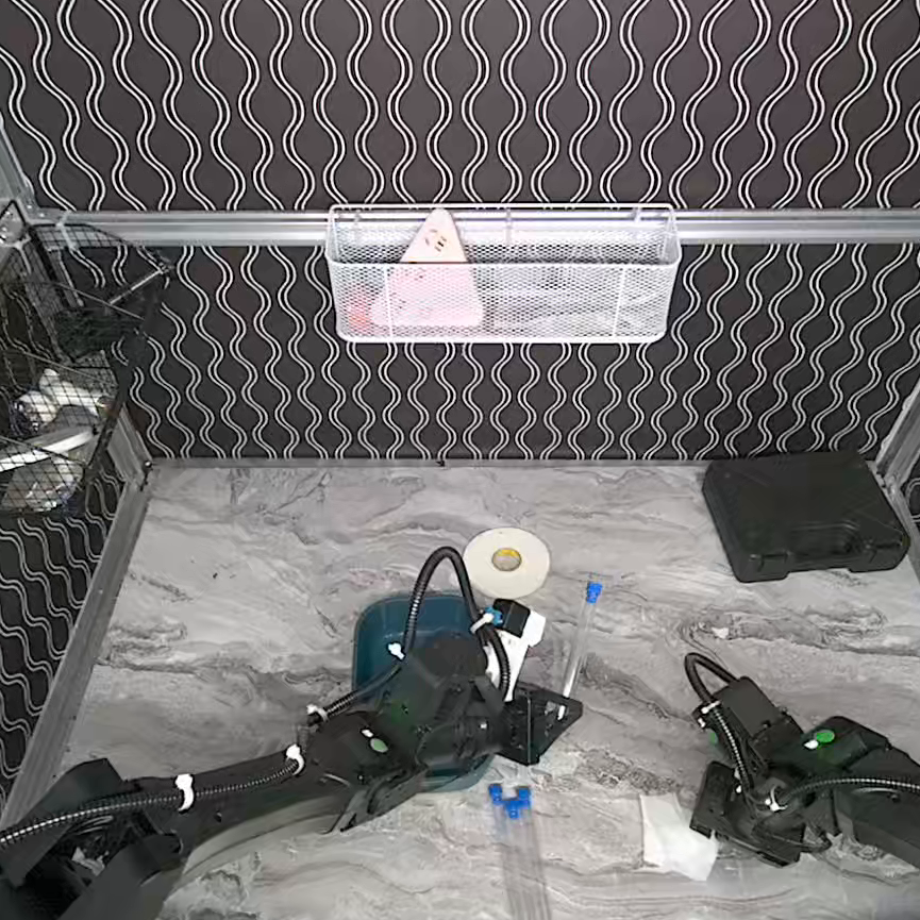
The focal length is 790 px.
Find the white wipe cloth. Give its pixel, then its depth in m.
(667, 840), 0.849 m
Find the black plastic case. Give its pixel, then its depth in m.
(780, 514), 1.098 m
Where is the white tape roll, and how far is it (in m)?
(501, 564), 1.109 m
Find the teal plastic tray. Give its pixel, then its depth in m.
(381, 622), 0.986 m
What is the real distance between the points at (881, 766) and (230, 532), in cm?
88.6
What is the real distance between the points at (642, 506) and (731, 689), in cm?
51.3
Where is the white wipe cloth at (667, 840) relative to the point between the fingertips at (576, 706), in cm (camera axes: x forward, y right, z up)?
4.1, 10.2, -15.2
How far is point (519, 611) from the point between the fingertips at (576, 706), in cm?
12.9
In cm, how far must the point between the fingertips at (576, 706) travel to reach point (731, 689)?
16.7
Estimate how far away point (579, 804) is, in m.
0.90
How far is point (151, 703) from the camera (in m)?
0.98
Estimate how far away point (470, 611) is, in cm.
73.6
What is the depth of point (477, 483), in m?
1.21
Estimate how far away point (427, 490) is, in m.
1.20
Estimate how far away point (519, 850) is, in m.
0.86
